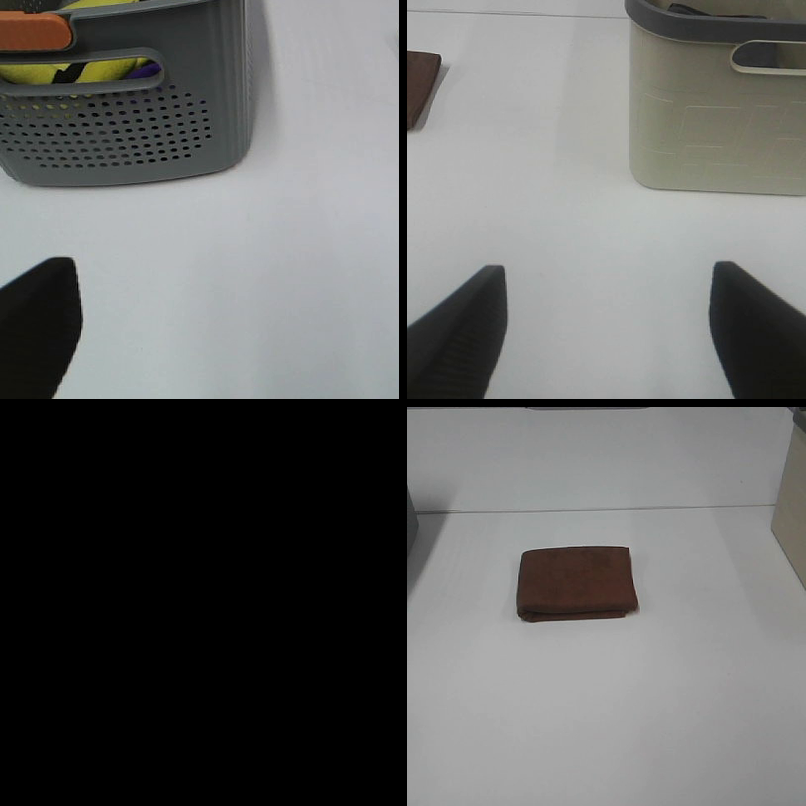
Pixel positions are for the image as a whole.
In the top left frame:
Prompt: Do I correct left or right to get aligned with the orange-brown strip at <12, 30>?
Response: The answer is left.

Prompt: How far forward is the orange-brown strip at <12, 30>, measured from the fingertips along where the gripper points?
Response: It's 0.196 m.

